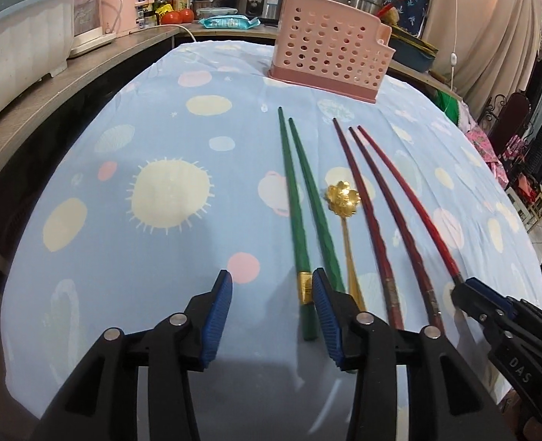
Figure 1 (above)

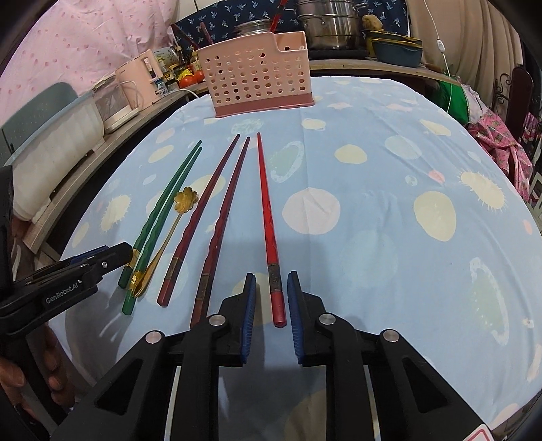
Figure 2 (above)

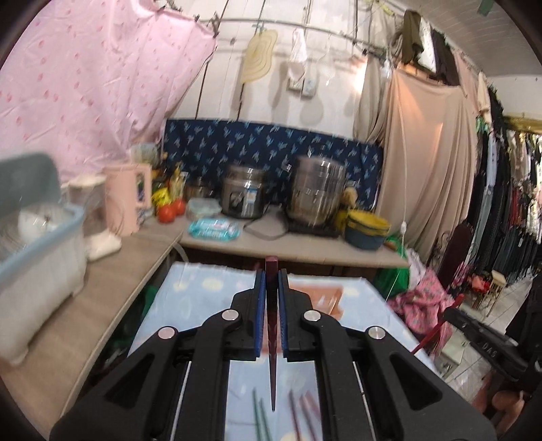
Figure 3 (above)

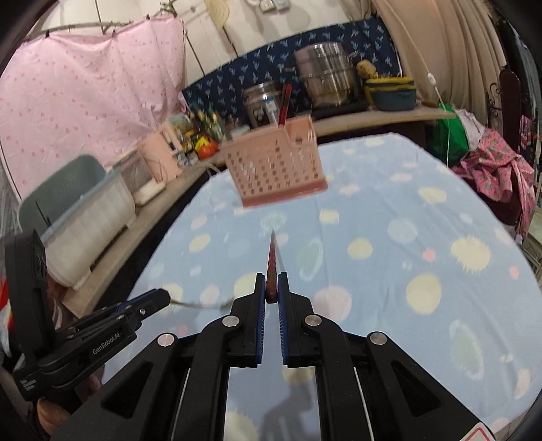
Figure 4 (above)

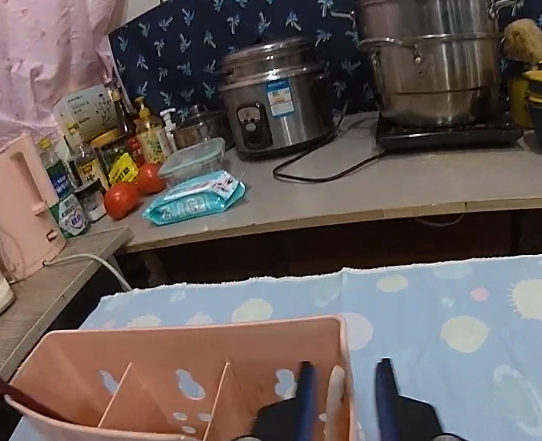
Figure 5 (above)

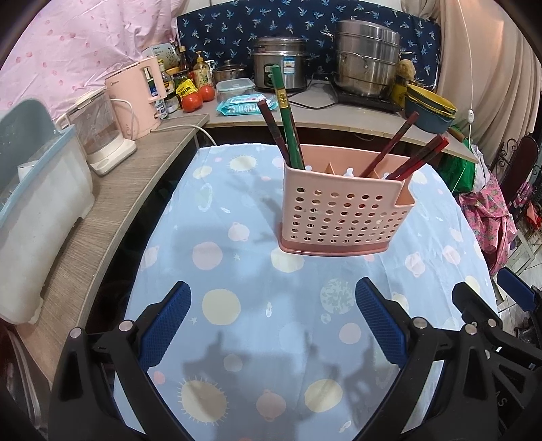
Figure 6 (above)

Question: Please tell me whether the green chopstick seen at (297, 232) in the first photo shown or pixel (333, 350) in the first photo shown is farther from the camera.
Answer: That's the green chopstick seen at (297, 232) in the first photo shown.

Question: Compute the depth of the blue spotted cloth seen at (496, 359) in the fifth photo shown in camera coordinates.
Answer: 0.257 metres or so.

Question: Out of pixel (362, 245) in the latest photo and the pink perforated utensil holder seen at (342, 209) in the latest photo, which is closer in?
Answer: Looks like the pink perforated utensil holder seen at (342, 209) in the latest photo.

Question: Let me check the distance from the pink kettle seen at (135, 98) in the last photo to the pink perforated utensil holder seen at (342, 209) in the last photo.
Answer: My estimate is 0.637 metres.

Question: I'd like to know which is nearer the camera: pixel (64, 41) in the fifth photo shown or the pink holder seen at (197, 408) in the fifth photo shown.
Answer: the pink holder seen at (197, 408) in the fifth photo shown

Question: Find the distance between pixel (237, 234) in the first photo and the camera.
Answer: I'd say 0.148 metres.

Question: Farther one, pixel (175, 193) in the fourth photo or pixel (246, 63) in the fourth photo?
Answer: Pixel (246, 63) in the fourth photo, I'd say.

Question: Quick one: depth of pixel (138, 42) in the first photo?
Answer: Looks like 0.324 metres.

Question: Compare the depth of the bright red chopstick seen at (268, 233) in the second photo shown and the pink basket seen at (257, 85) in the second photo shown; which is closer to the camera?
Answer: It's the bright red chopstick.

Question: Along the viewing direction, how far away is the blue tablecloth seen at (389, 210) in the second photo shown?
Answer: The depth is 0.147 metres.

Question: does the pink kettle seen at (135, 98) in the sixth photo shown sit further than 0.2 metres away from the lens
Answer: yes

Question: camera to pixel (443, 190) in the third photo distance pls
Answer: The depth is 1.069 metres.

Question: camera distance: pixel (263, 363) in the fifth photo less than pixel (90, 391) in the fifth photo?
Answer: yes

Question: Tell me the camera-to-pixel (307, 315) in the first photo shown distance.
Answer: The depth is 0.121 metres.

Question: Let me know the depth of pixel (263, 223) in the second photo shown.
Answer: It's 0.163 metres away.

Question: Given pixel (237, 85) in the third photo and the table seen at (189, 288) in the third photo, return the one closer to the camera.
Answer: Pretty sure it's the table seen at (189, 288) in the third photo.

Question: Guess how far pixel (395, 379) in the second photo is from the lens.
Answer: About 0.044 metres.

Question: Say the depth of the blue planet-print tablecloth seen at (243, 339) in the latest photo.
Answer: Around 0.232 metres.

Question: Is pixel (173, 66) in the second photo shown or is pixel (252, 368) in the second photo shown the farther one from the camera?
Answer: I'd go with pixel (173, 66) in the second photo shown.

